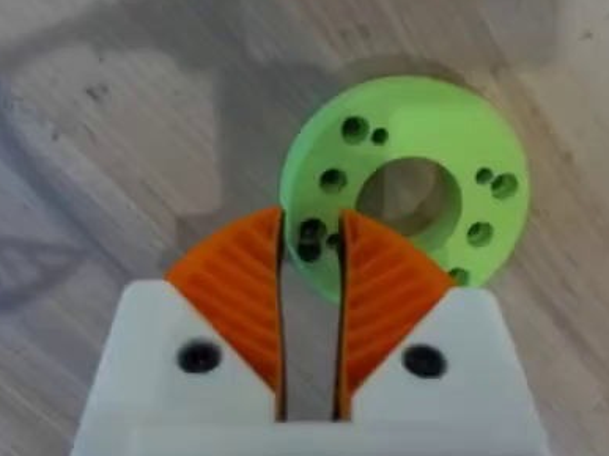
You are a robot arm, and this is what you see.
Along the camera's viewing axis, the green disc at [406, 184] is 22 cm out.
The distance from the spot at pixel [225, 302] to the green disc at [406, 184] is 9 cm.
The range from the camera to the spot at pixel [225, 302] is 16 cm.
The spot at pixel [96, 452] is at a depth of 12 cm.
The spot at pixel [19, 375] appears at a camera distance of 23 cm.
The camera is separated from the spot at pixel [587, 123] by 22 cm.
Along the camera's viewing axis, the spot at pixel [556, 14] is 20 cm out.
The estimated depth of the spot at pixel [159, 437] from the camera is 11 cm.
